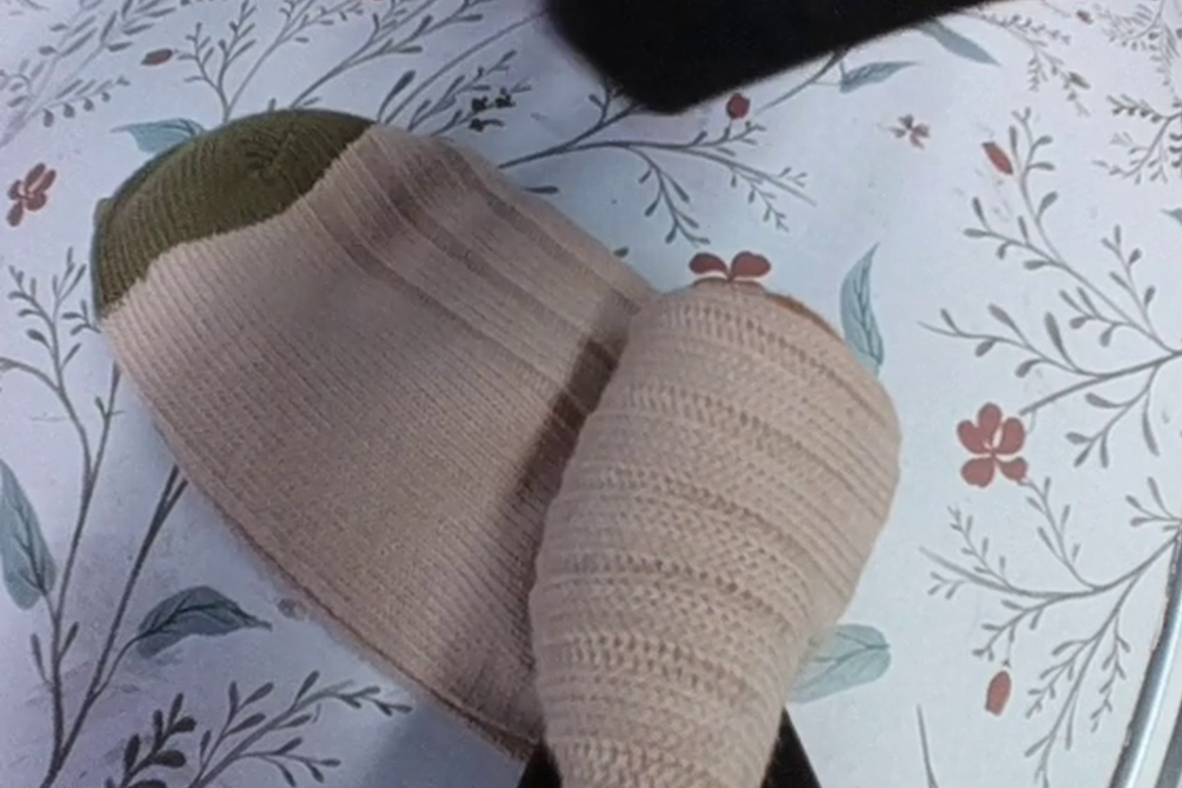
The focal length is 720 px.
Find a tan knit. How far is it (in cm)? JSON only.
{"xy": [719, 510], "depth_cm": 7.8}
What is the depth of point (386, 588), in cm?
10.1
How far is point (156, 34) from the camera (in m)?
0.145
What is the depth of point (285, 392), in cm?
10.6
